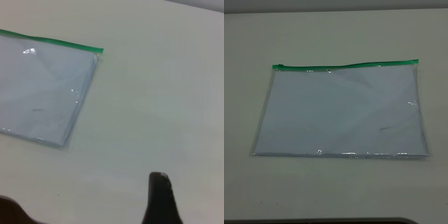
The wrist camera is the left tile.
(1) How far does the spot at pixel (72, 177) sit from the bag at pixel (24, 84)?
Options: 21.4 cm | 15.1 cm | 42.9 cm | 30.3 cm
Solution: 21.4 cm
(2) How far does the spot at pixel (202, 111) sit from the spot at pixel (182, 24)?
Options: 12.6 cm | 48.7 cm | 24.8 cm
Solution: 24.8 cm
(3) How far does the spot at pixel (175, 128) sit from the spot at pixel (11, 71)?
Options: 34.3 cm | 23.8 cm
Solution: 34.3 cm
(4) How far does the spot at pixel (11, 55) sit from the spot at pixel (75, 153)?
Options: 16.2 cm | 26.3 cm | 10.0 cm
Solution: 26.3 cm
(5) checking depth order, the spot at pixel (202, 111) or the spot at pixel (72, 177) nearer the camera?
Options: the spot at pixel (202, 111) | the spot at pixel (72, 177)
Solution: the spot at pixel (72, 177)
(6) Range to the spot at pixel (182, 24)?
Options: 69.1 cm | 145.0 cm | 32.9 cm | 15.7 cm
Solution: 69.1 cm
